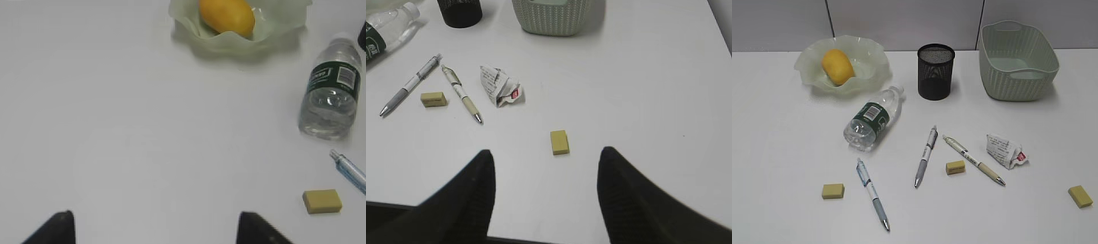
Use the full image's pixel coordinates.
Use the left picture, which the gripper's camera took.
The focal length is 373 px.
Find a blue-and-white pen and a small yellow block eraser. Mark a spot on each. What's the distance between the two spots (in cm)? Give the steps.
Blue-and-white pen: pixel (359, 183), depth ≈ 40.3 cm
Small yellow block eraser: pixel (321, 201), depth ≈ 38.2 cm
Difference across the image ≈ 5.3 cm
Depth difference = 40.3 - 38.2 = 2.1 cm
Distance = √(difference across the image² + depth difference²) = √(5.3² + 2.1²) = 5.7 cm
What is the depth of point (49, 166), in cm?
43.6
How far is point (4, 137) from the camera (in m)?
0.468
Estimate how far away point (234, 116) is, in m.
0.479
